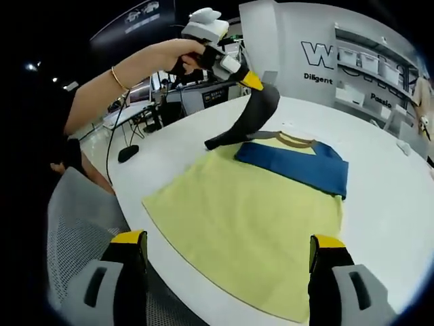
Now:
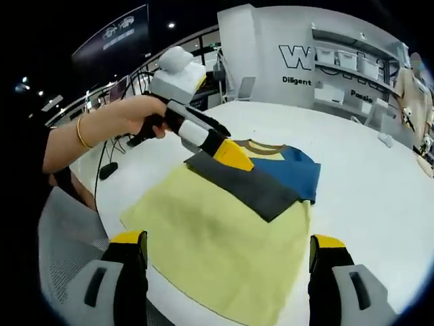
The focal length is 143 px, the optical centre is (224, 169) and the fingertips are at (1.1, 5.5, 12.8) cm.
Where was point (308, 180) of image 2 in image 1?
[338, 177]
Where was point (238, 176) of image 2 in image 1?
[270, 165]
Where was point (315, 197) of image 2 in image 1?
[346, 194]
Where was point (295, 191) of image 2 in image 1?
[326, 186]
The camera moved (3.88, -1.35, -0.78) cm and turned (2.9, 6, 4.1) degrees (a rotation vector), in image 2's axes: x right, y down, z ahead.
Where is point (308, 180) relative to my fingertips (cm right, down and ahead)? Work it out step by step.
Same point in image 1: (338, 177)
Lens distortion: too large to triangulate
Estimated depth ≈ 28.3 cm
Right of the camera ≈ 18.8 cm
Down from the camera ≈ 2.5 cm
From the fingertips = (right, down, depth) - fingertips = (18.8, 2.5, 28.3) - (1.1, 5.5, 12.8) = (17.7, -3.0, 15.5) cm
Between the fingers? no
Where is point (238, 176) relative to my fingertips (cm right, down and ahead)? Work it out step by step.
Same point in image 1: (270, 165)
Lens distortion: too large to triangulate
Estimated depth ≈ 33.4 cm
Right of the camera ≈ 3.2 cm
Down from the camera ≈ 1.5 cm
From the fingertips = (right, down, depth) - fingertips = (3.2, 1.5, 33.4) - (1.1, 5.5, 12.8) = (2.1, -4.0, 20.6) cm
Between the fingers? no
